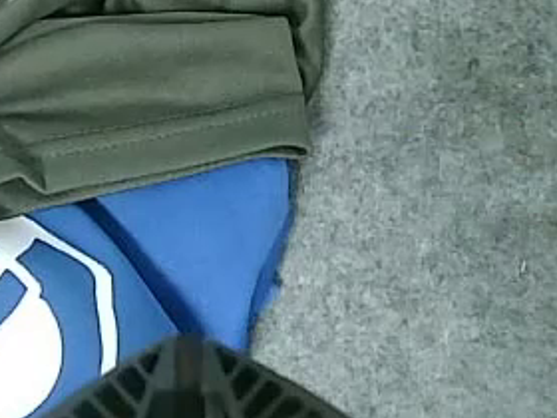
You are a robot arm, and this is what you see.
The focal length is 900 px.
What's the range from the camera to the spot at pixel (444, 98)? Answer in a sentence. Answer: It's about 11.1 inches away.
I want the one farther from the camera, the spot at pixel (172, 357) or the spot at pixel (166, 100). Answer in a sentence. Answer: I'd go with the spot at pixel (166, 100).
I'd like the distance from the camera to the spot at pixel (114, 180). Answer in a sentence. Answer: Its depth is about 10.0 inches.
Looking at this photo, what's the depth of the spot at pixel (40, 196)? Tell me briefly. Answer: 9.9 inches or so.
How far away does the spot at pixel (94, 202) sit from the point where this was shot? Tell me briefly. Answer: Roughly 10.2 inches from the viewpoint.
